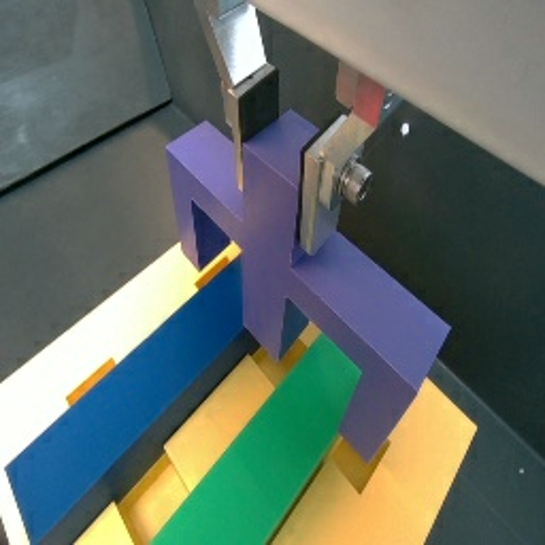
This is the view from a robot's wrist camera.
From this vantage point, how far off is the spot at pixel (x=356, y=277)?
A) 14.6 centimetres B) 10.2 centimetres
A)
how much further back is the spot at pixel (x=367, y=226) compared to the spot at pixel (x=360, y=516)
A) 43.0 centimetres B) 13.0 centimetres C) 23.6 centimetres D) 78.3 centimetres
B)
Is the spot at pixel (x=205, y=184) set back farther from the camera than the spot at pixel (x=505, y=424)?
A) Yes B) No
B)
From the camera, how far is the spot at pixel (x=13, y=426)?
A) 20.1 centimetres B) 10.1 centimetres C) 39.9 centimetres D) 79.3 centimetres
A)
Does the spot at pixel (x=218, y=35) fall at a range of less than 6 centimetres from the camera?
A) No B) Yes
A)
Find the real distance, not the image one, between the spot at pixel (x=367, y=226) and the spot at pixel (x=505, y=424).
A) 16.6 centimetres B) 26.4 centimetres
A)
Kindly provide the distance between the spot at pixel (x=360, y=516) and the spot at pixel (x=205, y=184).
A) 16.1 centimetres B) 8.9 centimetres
A)
